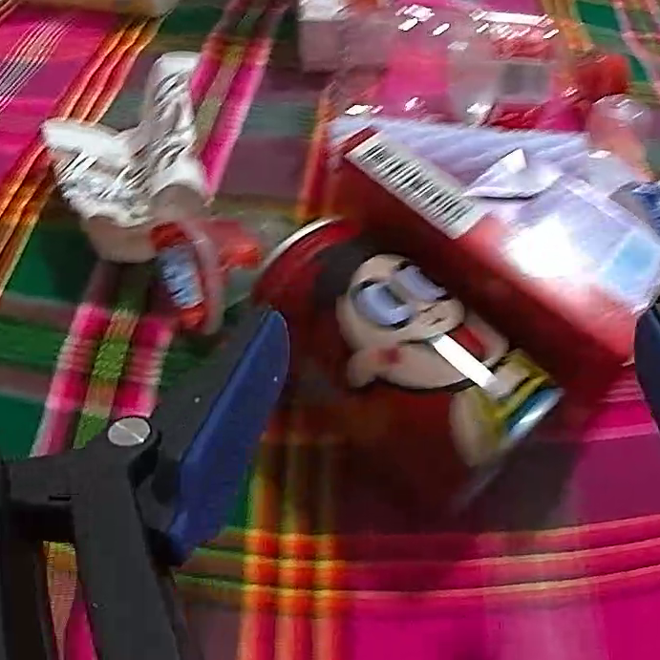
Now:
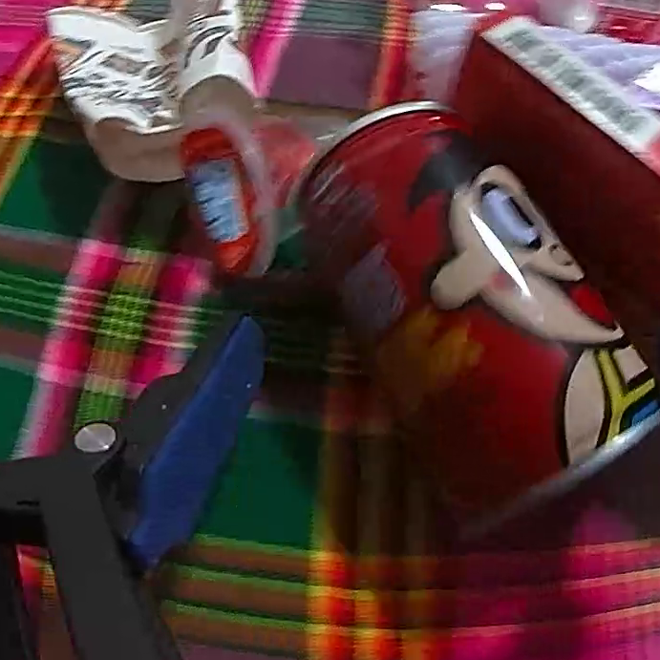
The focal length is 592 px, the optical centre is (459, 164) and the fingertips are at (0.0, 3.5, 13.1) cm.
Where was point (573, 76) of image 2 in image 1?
[415, 180]
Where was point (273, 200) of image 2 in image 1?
[220, 278]
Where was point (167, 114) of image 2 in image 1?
[141, 210]
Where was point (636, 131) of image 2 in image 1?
[461, 220]
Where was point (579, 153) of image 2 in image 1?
[428, 237]
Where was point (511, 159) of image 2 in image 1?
[382, 241]
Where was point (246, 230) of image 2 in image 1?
[201, 299]
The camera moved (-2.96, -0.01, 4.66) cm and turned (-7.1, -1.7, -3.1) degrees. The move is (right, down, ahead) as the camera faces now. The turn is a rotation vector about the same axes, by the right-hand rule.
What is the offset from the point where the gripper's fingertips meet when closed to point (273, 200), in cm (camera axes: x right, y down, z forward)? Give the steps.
Same point in image 1: (220, 278)
Lens distortion: too large to triangulate
Depth by eye ≈ 13.0 cm
Right of the camera = (x − centre x) × depth / focal length = (273 − 459) × 13.0 / 592 = -4.1 cm
Down from the camera = (y − centre y) × depth / focal length = (200 − 164) × 13.0 / 592 = 0.8 cm
From the fingertips = (right, down, depth) − fingertips = (-4.1, 0.8, 13.0) − (0.0, 3.5, 13.1) = (-4.1, -2.7, -0.1) cm
Is that point where the fingertips would close? no
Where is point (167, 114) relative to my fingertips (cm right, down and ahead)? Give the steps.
Same point in image 1: (141, 210)
Lens distortion: too large to triangulate
Depth by eye ≈ 14.2 cm
Right of the camera ≈ -7.7 cm
Down from the camera ≈ -1.3 cm
From the fingertips = (right, down, depth) − fingertips = (-7.7, -1.3, 14.2) − (0.0, 3.5, 13.1) = (-7.7, -4.8, 1.1) cm
Is that point where the fingertips would close? no
